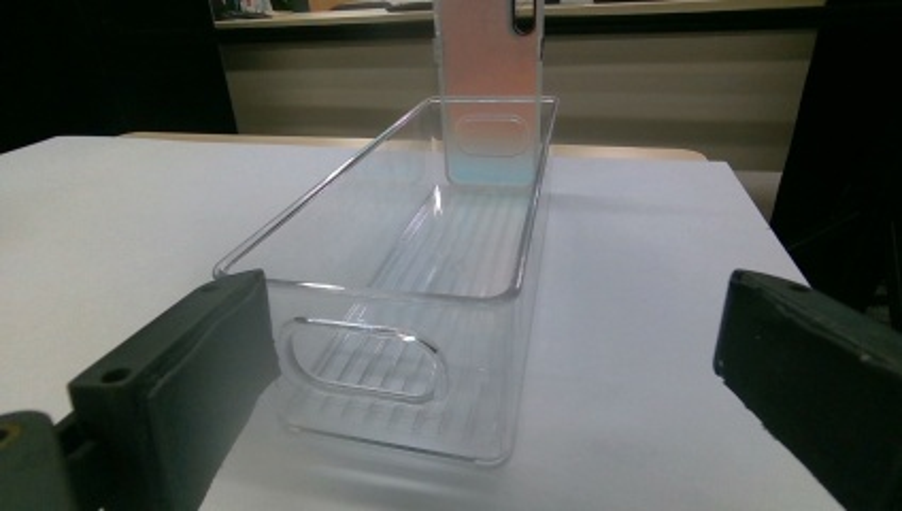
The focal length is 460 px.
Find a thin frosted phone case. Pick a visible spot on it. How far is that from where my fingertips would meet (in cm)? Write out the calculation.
Where the fingertips would meet: at (486, 281), depth: about 11.2 cm
Thin frosted phone case: at (486, 28), depth: about 31.3 cm
Forward = object depth - fingertip depth = 31.3 - 11.2 = 20.1 cm
Right of the fingertips: about 1.6 cm
Down from the fingertips: about -16.0 cm
Distance = sqrt(forward^2 + right^2 + down^2) = sqrt(20.1^2 + 1.6^2 + (-16.0)^2) = 25.7 cm
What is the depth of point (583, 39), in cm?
136.3
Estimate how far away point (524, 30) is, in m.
0.309
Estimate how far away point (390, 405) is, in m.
0.169
